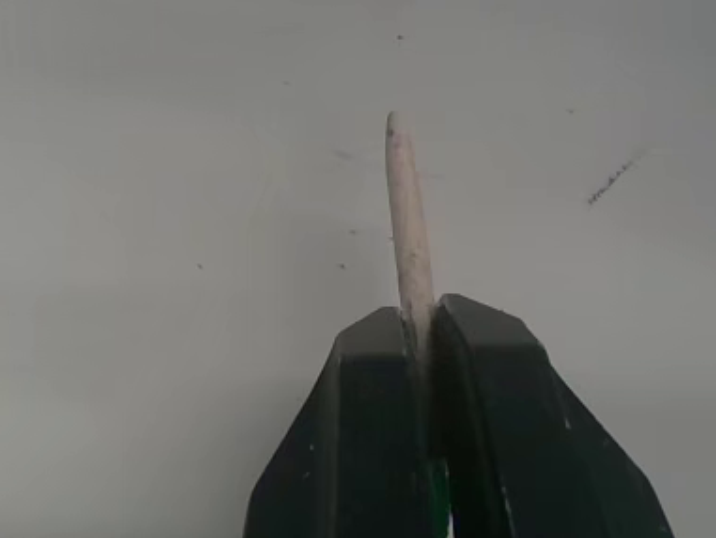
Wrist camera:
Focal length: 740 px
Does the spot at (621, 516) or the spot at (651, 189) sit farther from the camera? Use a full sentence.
Checking the spot at (621, 516) against the spot at (651, 189), the farther from the camera turns out to be the spot at (651, 189).
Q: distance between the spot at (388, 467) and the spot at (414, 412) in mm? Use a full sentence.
The estimated distance from the spot at (414, 412) to the spot at (388, 467) is 7 mm.
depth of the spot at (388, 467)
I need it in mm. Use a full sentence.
Looking through the camera, the spot at (388, 467) is about 64 mm away.
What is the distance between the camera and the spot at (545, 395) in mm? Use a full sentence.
The camera is separated from the spot at (545, 395) by 72 mm.
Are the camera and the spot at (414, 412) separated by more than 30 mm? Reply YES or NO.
YES
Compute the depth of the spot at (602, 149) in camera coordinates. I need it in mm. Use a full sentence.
From the viewpoint of this photo, the spot at (602, 149) is 148 mm away.
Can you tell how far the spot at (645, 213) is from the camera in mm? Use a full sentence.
Measured from the camera, the spot at (645, 213) is 143 mm away.
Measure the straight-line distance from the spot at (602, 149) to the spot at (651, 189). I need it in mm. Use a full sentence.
The distance from the spot at (602, 149) to the spot at (651, 189) is 12 mm.
